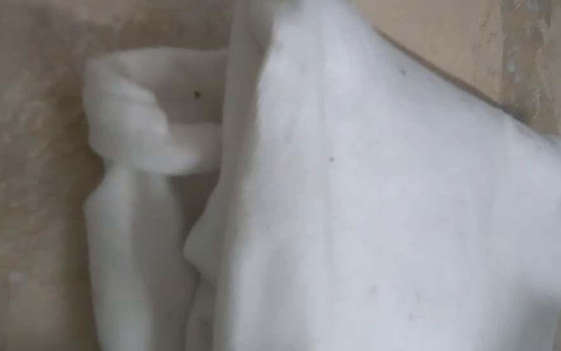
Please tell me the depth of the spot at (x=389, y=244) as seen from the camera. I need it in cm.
12.1 cm
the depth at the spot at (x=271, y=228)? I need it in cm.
8.0 cm
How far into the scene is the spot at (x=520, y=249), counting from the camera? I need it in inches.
7.8 in
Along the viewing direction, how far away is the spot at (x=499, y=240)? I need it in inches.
7.1 in
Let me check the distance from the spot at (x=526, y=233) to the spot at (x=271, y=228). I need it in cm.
16.4 cm
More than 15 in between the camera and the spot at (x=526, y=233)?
no
